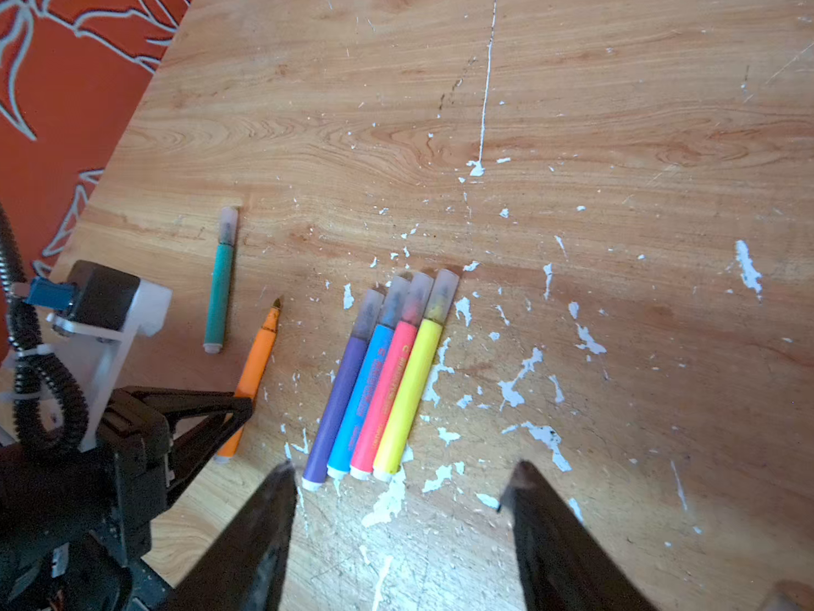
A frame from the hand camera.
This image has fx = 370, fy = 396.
If the orange pen located at x=252, y=373 were pushed toward the left edge of the photo, would it get horizontally farther from the cap located at x=446, y=282?
yes

Suppose the orange pen located at x=252, y=373 were carried across to the other side of the gripper. Would the gripper then be to the right of it, as the camera sees it?
no

Turn the image upside down: which of the green pen located at x=230, y=218 or the blue pen located at x=369, y=373 would now appear lower?
the green pen

Taking x as the pixel column, increasing rightward, which object would argmax over x return: the cap located at x=446, y=282 or the green pen located at x=230, y=218?
the cap

If the cap located at x=446, y=282 and the green pen located at x=230, y=218 were lined up directly in front of the lens without changing how far each is from it, which would stay fully visible, the cap located at x=446, y=282 or the green pen located at x=230, y=218?
the cap

